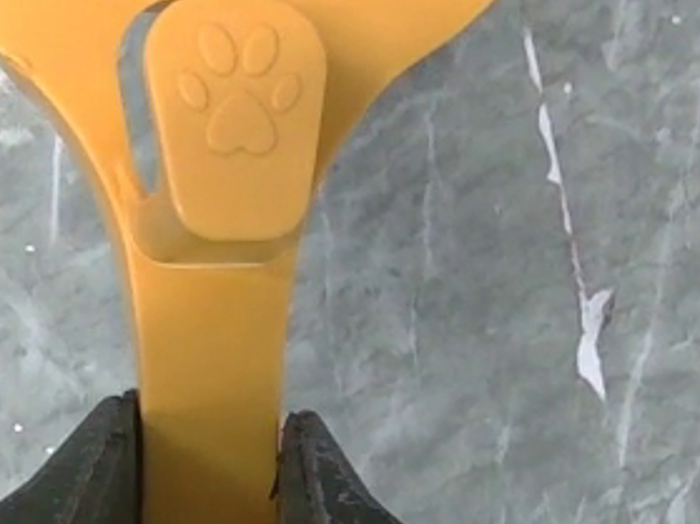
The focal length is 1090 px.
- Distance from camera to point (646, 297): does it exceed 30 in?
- no
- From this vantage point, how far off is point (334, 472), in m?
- approximately 0.114 m
